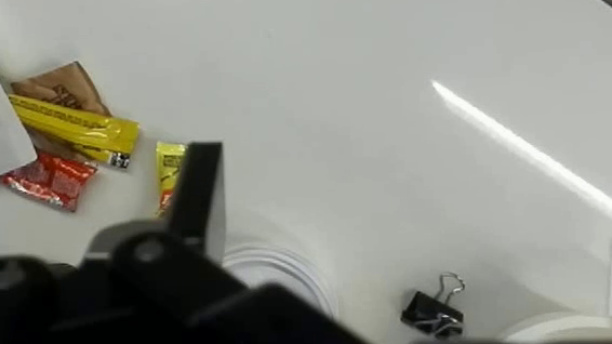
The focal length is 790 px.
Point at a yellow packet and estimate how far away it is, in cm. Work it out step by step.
Pixel: (105, 132)
Edge pixels: (17, 113), (135, 140)
Size in pixels = √((135 - 17)² + (140 - 113)²) = 121 px
Actual size ≈ 6.7 cm
Depth = focal length × actual size / size in pixels = 790 × 6.7 / 121 = 43.7 cm
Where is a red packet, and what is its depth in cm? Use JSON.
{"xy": [52, 179], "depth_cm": 46.0}
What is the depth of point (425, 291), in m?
0.485
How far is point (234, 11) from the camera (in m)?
0.449
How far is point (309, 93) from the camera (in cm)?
45.8
